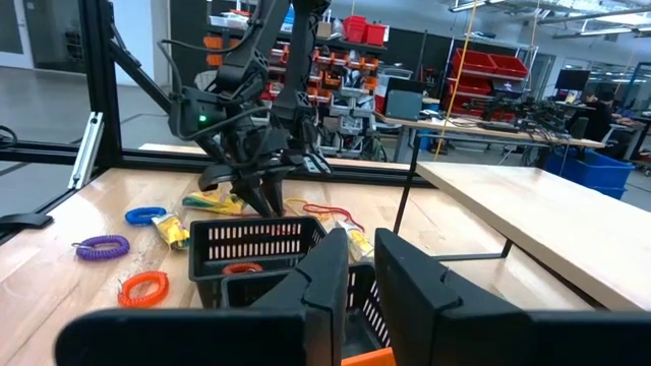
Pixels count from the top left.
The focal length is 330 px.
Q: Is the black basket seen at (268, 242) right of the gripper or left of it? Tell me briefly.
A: For the black basket seen at (268, 242), it's left.
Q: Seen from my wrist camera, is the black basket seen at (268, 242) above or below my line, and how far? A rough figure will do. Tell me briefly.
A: Approximately 162 mm down.
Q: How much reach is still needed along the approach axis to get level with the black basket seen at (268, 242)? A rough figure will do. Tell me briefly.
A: Around 273 mm forward.
